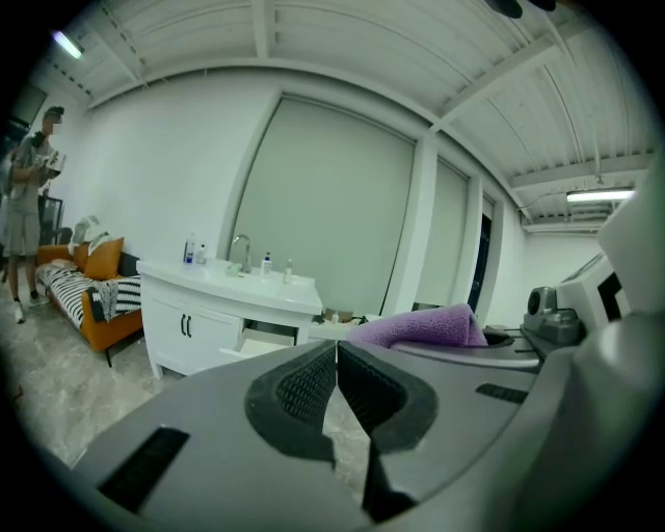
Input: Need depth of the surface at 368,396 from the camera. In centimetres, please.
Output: 6.7
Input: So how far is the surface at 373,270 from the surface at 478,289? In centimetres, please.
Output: 207.4
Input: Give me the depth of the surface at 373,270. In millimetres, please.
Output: 1517
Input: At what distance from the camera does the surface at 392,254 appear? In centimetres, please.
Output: 154.7
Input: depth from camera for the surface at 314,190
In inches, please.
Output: 50.9
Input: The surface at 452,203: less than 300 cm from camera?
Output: Yes.
